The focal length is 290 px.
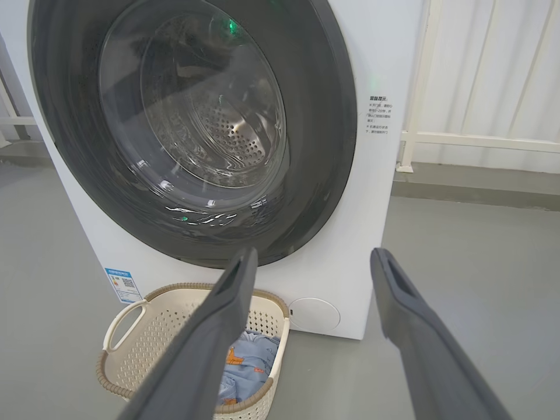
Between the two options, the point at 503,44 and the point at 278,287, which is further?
the point at 503,44

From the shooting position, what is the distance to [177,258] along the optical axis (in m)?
0.53

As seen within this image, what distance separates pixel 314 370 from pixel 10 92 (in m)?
1.83

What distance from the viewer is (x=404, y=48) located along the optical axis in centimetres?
31.3

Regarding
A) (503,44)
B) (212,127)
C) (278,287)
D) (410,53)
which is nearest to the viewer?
(410,53)

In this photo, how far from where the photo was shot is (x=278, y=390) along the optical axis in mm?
519

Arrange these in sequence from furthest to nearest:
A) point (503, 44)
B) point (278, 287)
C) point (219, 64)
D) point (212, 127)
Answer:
point (503, 44)
point (278, 287)
point (212, 127)
point (219, 64)

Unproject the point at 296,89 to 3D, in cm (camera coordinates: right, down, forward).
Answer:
(2.0, -14.3, 33.9)

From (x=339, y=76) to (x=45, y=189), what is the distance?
144.2 centimetres

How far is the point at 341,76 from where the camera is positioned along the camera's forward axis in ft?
0.99

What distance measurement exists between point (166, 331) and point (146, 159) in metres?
0.34

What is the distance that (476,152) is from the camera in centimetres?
118.4

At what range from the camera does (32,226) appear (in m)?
1.06

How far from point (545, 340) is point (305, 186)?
0.64 meters

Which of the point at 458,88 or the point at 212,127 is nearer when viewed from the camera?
the point at 212,127

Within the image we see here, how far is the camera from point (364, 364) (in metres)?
0.55

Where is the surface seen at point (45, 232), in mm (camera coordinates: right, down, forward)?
(-799, 77, 1021)

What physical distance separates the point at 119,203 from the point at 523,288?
3.130 ft

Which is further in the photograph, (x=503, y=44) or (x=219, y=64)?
(x=503, y=44)

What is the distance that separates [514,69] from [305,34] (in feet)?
3.63

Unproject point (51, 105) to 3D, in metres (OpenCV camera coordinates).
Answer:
(-0.335, -0.154, 0.435)

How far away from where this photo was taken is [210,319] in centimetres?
7.0

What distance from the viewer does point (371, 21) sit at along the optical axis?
31.0 cm
